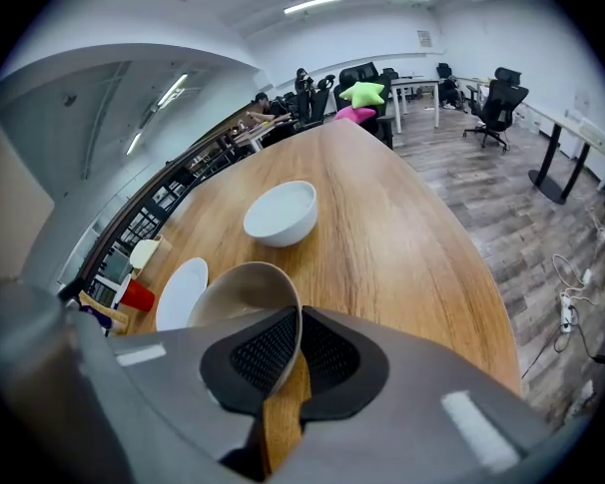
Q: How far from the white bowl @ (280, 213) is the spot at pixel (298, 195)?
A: 3.6 centimetres
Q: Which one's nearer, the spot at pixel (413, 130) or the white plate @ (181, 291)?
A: The white plate @ (181, 291)
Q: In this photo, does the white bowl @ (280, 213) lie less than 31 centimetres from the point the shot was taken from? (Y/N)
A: Y
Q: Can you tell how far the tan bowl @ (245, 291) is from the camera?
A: 13.1 centimetres
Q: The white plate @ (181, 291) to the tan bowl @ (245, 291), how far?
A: 20.6 centimetres
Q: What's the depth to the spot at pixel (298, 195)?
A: 20.7 centimetres
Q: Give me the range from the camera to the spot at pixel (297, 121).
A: 124.6 centimetres
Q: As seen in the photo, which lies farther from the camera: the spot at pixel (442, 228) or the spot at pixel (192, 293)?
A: The spot at pixel (192, 293)
